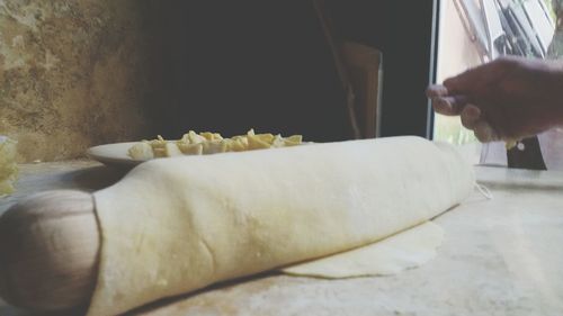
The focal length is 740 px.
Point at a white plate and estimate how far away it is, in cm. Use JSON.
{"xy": [114, 154], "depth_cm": 89.5}
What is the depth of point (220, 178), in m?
0.637
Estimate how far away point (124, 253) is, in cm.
56.6
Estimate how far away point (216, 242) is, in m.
0.612
